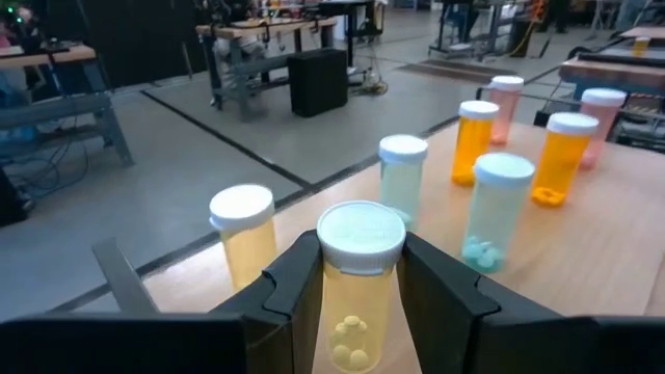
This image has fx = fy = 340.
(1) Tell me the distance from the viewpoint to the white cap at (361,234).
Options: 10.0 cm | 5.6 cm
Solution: 10.0 cm
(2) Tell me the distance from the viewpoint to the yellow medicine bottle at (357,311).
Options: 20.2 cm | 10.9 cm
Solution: 10.9 cm
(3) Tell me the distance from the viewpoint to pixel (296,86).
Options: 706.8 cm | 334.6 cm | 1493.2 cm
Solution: 334.6 cm
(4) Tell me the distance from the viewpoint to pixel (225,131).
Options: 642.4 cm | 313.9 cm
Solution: 313.9 cm
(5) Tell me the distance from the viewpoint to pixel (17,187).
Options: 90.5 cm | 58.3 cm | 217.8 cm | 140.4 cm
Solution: 217.8 cm
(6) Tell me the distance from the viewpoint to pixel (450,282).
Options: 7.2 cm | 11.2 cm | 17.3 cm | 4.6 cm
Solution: 7.2 cm
